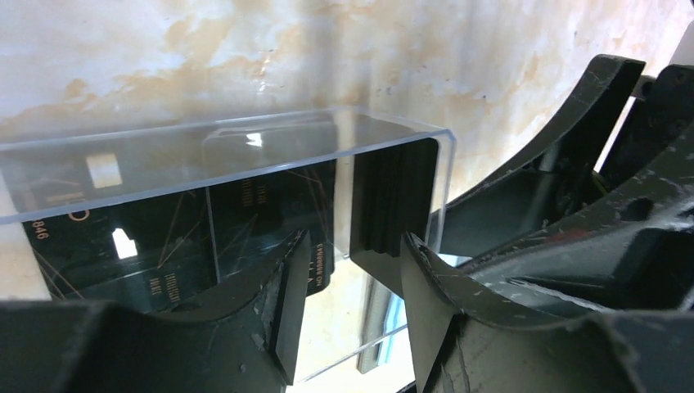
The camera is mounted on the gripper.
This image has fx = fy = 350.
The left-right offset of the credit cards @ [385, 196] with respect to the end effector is 0.6 in right.
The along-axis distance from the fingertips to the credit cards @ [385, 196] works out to 1.2 in.
